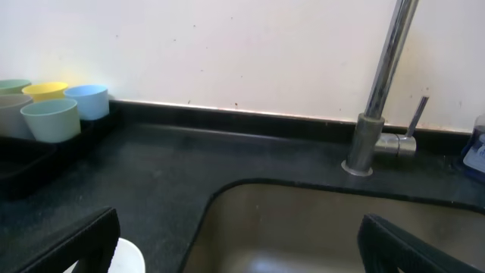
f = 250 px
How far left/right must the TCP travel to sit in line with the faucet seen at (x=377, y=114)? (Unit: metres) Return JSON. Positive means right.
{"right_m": 0.197}
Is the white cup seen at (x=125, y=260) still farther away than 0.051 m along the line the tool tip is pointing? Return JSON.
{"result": true}
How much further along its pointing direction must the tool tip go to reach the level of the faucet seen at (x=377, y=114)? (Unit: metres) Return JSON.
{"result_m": 0.272}
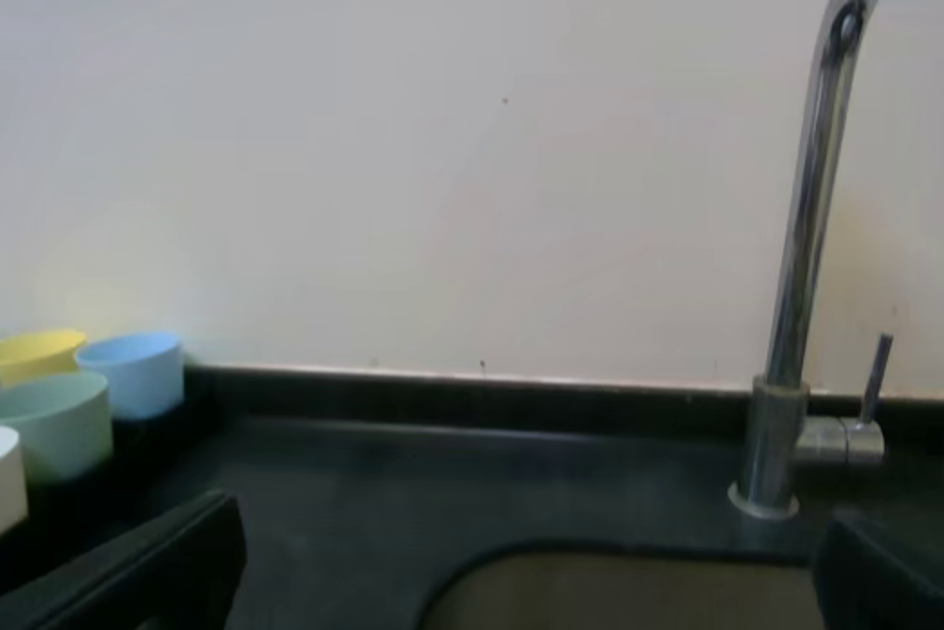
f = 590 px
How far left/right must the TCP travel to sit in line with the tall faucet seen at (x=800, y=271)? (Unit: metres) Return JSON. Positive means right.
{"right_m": 0.173}
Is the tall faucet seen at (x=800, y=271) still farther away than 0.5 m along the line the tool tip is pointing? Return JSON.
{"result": false}
